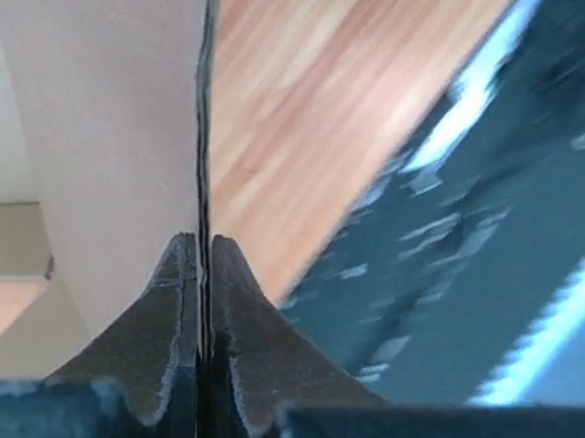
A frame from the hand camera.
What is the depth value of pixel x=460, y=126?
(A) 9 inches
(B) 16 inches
(B)

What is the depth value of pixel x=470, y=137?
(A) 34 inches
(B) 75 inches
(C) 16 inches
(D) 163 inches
(C)

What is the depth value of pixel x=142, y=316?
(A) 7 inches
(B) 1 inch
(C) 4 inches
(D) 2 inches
(C)

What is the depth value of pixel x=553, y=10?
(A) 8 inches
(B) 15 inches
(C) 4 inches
(B)

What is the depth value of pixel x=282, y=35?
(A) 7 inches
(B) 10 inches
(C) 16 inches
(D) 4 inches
(C)

